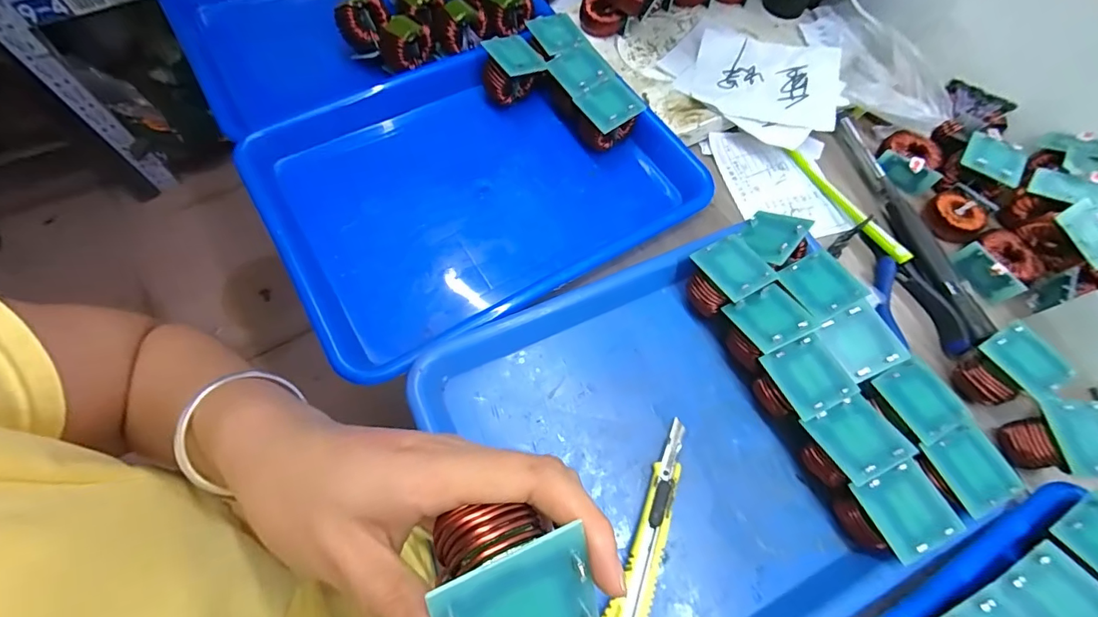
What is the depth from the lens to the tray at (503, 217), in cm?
39.0
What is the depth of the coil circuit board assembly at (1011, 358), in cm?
32.7
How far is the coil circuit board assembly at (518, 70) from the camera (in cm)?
42.4
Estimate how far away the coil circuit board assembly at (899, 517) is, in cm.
28.5
